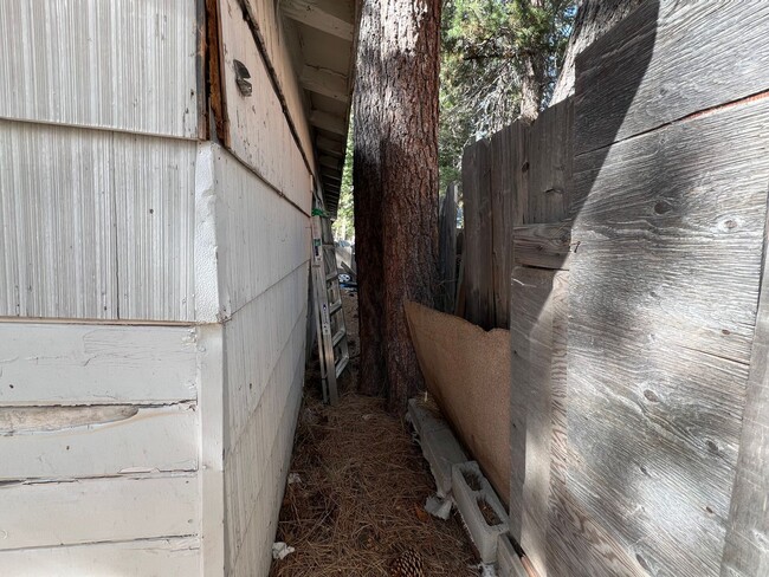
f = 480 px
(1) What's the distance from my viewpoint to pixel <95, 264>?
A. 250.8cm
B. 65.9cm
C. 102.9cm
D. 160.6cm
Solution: B. 65.9cm
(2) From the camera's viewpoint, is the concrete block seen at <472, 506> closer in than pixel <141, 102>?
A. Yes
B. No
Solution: B. No
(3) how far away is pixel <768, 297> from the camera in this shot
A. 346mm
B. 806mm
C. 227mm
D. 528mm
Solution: D. 528mm
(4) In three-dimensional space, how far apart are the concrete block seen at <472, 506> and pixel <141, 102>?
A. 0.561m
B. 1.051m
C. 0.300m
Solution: B. 1.051m
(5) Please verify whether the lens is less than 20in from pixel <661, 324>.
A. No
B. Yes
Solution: A. No
